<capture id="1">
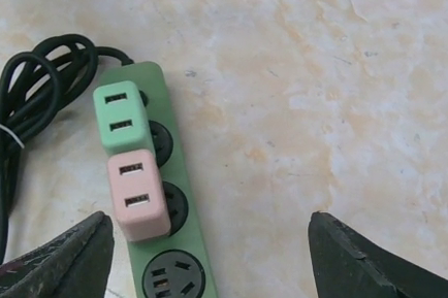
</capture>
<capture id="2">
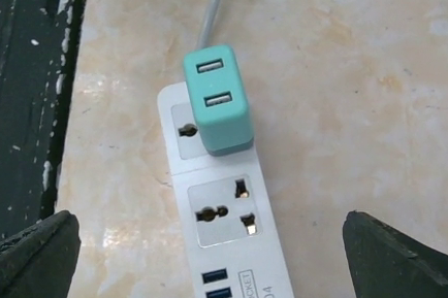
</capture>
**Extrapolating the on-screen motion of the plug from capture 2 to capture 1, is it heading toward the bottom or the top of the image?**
The bottom.

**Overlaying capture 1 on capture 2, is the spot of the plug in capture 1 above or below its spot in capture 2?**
Below.

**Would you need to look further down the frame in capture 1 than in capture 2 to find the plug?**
Yes.

